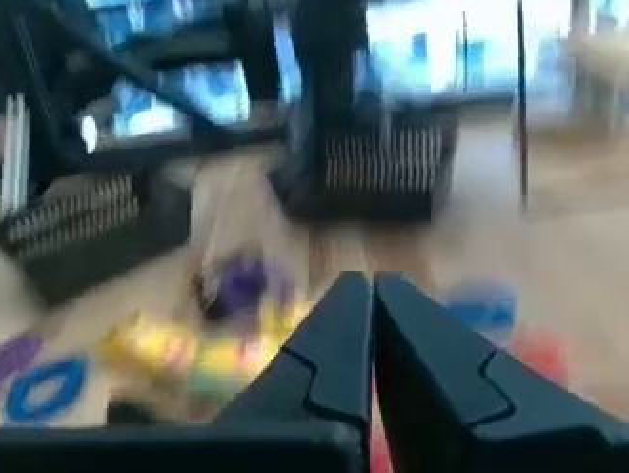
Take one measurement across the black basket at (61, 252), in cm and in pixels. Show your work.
Physical size ~ 14.8 cm
Opposite edges: (21, 266), (180, 187)
Apparent size = sqrt((180 - 21)**2 + (266 - 187)**2) = 178 px
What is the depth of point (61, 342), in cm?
43.5
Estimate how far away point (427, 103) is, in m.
0.753
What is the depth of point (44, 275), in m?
0.461
